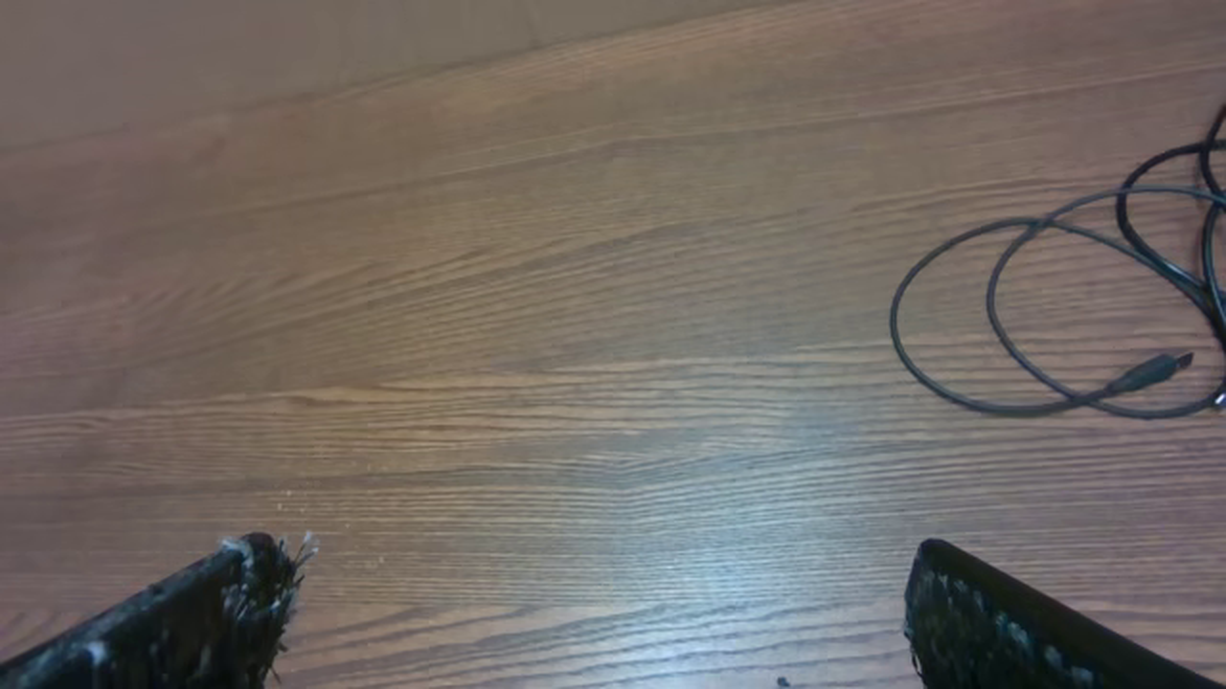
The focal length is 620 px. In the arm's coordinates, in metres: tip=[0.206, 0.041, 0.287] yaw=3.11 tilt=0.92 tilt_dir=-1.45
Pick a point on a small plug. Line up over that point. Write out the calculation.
Small plug: at (1156, 372)
Going straight down, the gripper lands at: (711, 637)
Gap right in the image ≈ 0.275 m
Gap up in the image ≈ 0.142 m
Image right, in the arm's axes = (cos(yaw), sin(yaw)) = (cos(3.11), sin(3.11)) = (-1.000, 0.032)
Image up, in the arm's axes = (-sin(yaw), cos(yaw)) = (-0.032, -1.000)
Move = gap right × image right + gap up × image up = 0.275 × (-1.000, 0.032) + 0.142 × (-0.032, -1.000) = (-0.280, -0.133) m
Target = tip + move = (0.206, 0.041) + (-0.280, -0.133) = (-0.074, -0.092) m
Distance to move = √((-0.280)² + (-0.133)²) = 0.310 m
Lined up before the move (within 0.02 m)? 0.310 ≥ 0.02, so no
